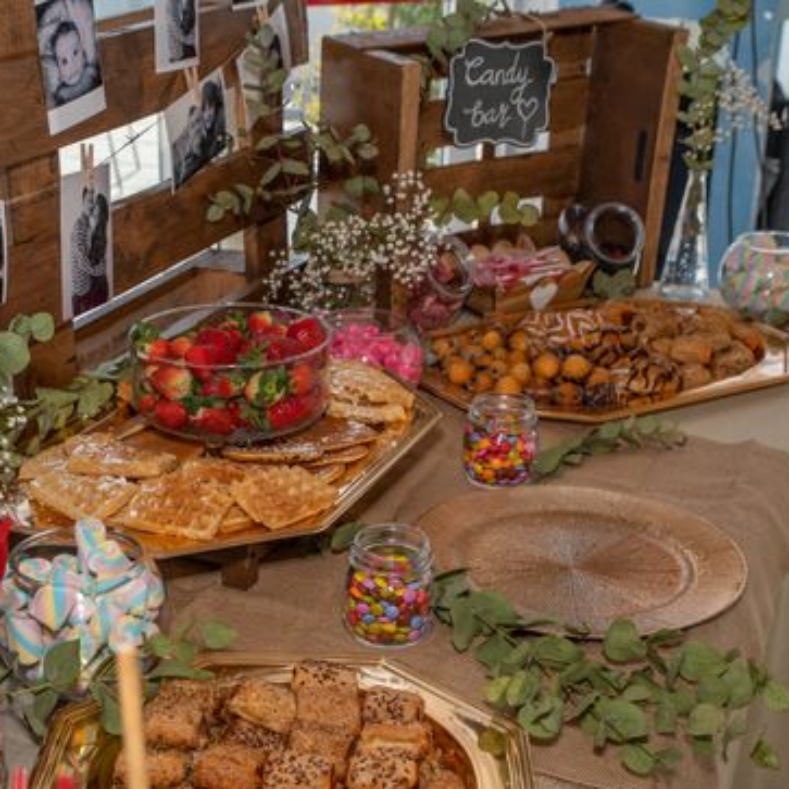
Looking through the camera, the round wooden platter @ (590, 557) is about 2.14 m away.
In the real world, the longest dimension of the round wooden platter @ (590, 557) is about 0.32 m.
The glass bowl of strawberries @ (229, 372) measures 0.19 m across.
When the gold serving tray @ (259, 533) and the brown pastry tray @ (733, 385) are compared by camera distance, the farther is the brown pastry tray.
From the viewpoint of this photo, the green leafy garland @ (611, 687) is 1.91 m away.
